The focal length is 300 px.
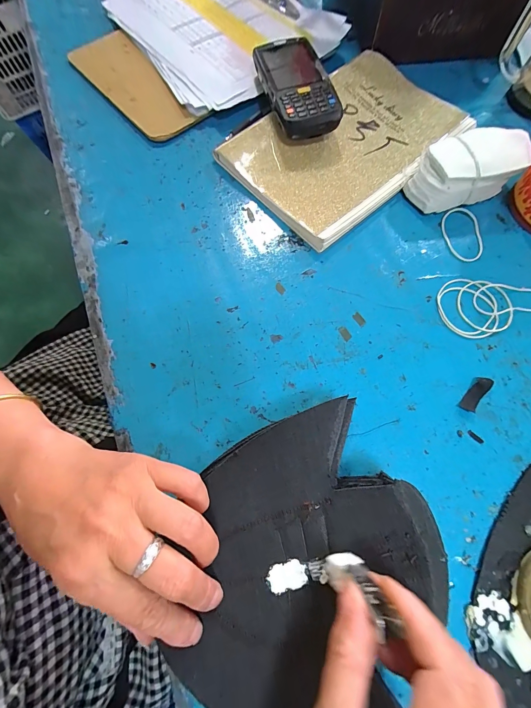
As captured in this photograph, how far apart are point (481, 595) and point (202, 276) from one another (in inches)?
13.76

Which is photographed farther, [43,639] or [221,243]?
[221,243]

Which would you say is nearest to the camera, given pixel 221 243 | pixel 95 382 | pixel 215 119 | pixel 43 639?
pixel 43 639

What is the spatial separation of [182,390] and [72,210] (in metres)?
0.250

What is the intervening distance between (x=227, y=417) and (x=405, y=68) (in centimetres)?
49.2

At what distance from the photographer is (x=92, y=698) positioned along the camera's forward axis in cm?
26.0

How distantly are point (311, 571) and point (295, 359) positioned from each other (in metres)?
0.160

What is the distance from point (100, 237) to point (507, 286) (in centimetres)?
41.9

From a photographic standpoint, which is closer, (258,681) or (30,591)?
(258,681)

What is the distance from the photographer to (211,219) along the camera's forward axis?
0.332 m

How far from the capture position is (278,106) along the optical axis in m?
0.322

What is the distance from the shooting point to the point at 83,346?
1.634 ft

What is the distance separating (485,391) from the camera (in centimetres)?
26.2

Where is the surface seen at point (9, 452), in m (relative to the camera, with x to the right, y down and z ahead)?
(-0.161, 0.062, 0.189)

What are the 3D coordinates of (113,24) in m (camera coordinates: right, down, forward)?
(-0.229, -0.496, 0.454)

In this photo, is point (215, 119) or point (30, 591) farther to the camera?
point (215, 119)

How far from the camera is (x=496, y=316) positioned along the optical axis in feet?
0.936

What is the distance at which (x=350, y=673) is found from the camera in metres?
0.128

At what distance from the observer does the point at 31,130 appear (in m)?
1.349

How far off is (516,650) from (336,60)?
0.652m

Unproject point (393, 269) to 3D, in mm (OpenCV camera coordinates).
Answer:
(130, -86, 305)

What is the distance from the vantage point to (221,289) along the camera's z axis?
304 millimetres

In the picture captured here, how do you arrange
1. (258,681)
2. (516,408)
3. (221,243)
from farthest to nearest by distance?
(221,243)
(516,408)
(258,681)
